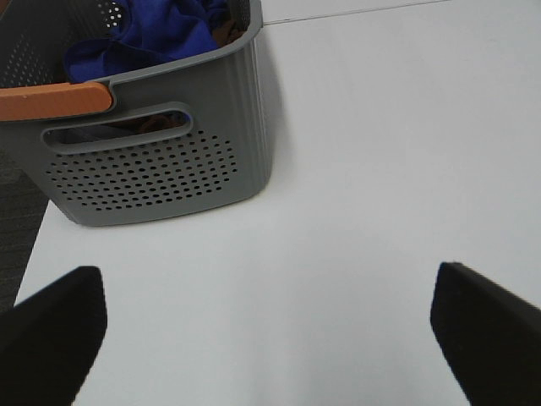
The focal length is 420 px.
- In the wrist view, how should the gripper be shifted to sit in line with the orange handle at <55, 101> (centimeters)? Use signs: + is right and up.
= (-15, 2)
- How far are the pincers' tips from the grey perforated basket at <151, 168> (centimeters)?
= 29
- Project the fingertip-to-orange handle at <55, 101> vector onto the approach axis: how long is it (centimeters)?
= 21
